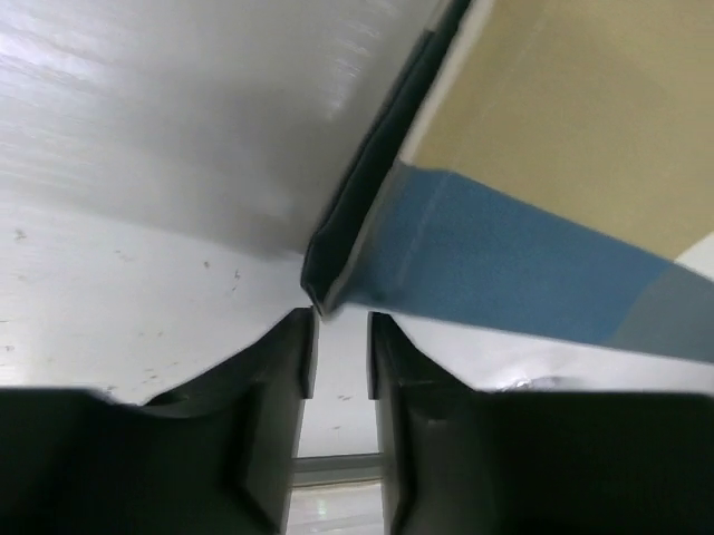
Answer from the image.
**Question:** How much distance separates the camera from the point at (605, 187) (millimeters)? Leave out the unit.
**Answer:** 160

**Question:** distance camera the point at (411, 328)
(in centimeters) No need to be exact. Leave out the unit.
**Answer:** 21

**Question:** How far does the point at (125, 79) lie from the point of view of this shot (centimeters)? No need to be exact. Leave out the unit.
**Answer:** 10

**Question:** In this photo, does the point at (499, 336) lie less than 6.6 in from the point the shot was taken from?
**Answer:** no

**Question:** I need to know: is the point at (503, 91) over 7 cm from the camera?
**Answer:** yes

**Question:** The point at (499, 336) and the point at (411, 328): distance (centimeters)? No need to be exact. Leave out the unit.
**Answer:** 6

